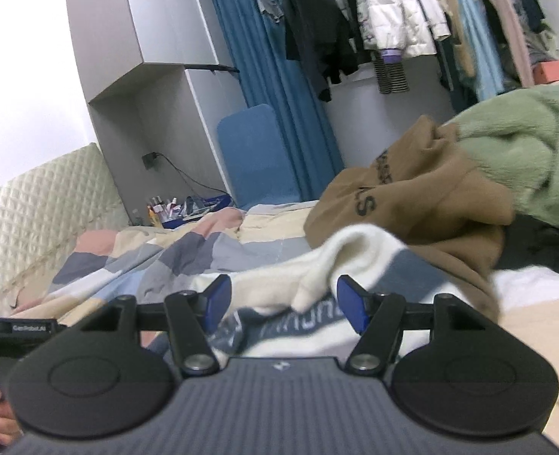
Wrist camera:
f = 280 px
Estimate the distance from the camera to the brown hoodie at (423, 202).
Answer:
~39.7 centimetres
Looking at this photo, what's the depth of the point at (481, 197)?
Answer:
~35.0 centimetres
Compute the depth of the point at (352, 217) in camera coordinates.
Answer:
~49.8 centimetres
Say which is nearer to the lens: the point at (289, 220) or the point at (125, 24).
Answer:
The point at (289, 220)
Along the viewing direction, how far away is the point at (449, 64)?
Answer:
~112.4 centimetres
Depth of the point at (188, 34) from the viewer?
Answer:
~144.2 centimetres
